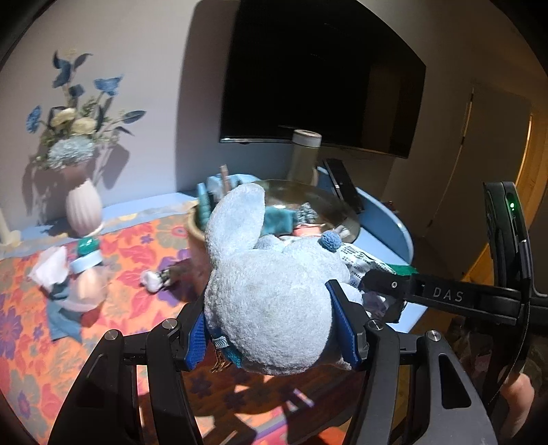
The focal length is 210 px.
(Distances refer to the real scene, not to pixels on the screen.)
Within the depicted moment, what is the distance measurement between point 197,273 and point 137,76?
1.531ft

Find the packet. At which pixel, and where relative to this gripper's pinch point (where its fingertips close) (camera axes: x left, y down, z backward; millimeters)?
(359,264), offset (-82, -2, -51)

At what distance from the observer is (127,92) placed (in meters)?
0.33

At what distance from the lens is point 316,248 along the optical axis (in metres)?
0.12

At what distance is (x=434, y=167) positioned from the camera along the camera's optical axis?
4.985 ft

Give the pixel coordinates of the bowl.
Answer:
[328, 202]

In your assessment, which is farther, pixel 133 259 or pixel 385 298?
pixel 133 259

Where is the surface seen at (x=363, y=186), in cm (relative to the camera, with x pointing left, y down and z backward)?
(-47.6, -21.9, -101.1)

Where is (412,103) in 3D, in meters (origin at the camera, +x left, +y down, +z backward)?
(-0.656, -0.580, -0.686)

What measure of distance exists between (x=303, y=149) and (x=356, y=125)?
280 mm

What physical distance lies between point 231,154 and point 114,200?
361mm

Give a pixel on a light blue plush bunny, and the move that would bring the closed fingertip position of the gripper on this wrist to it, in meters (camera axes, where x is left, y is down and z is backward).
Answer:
(270, 301), offset (0.000, -0.006, 0.051)

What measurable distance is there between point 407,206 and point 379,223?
146.2 cm

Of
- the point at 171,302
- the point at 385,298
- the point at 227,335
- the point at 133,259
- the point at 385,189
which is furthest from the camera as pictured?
the point at 385,189

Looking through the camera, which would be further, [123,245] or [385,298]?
[123,245]

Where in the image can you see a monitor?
[318, 75]

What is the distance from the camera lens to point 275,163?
2.214ft

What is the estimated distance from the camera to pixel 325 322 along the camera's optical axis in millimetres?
83

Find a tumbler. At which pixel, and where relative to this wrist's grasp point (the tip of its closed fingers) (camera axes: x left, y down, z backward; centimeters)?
[304,154], offset (-8.2, -21.7, -36.1)

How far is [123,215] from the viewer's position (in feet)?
1.38

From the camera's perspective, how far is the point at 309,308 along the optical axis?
3.23 inches

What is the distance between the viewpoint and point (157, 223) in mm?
403
